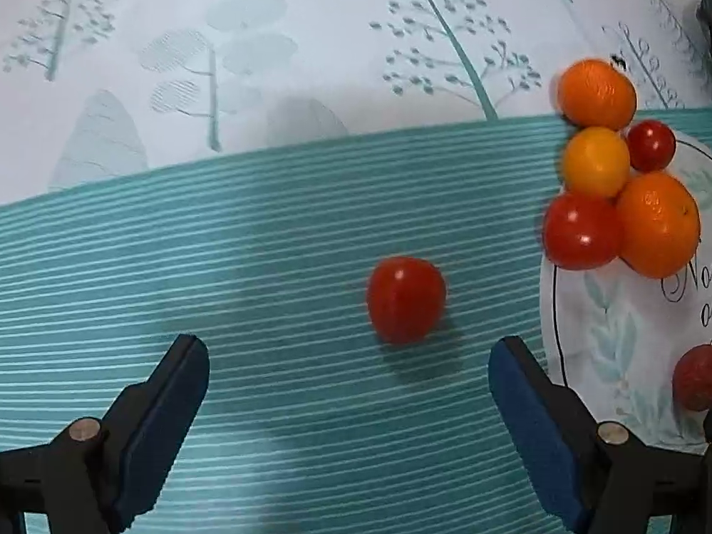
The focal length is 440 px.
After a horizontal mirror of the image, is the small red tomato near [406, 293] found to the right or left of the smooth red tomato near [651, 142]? Right
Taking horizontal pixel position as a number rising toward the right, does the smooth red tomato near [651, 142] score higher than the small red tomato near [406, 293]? Yes
